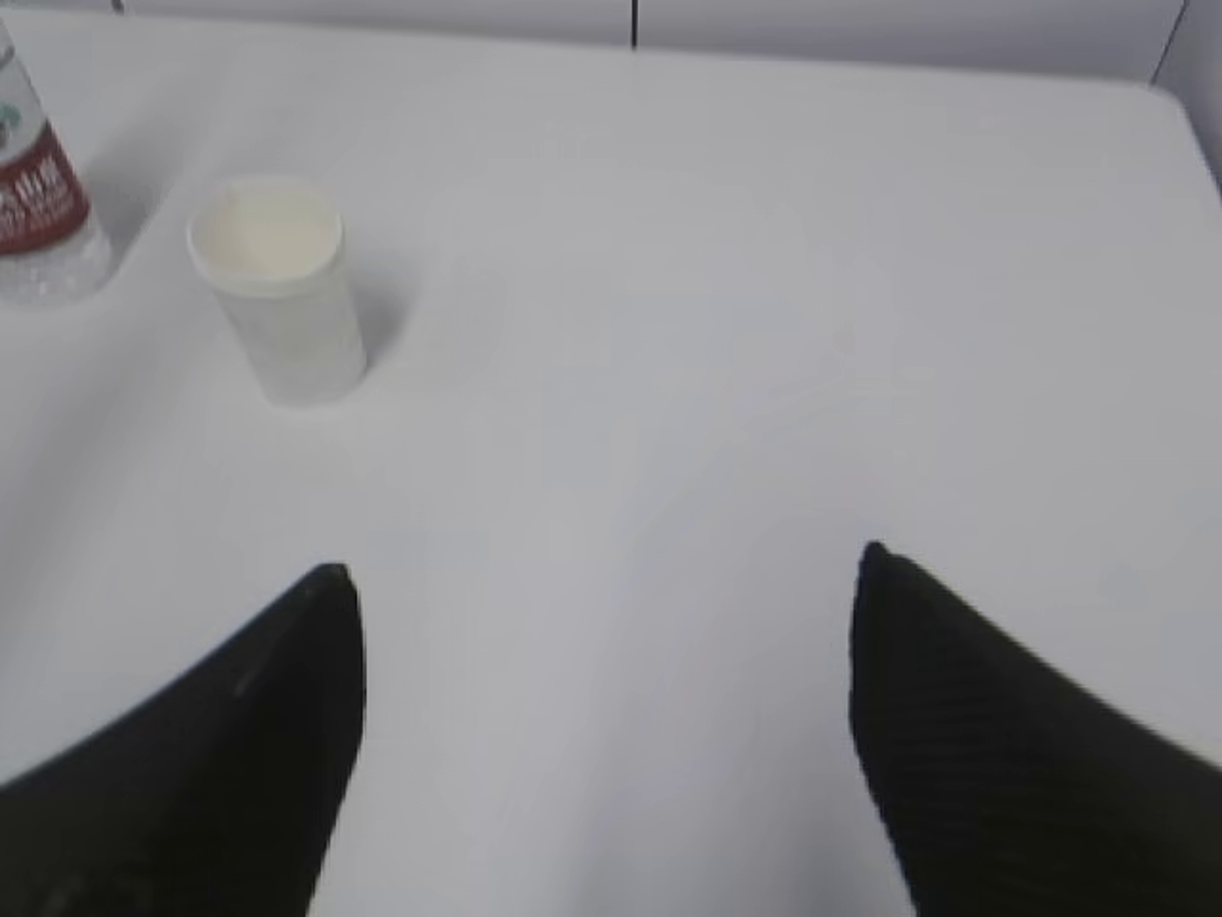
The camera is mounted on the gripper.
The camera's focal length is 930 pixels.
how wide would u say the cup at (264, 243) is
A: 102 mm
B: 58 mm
B
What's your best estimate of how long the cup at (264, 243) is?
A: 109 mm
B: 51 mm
A
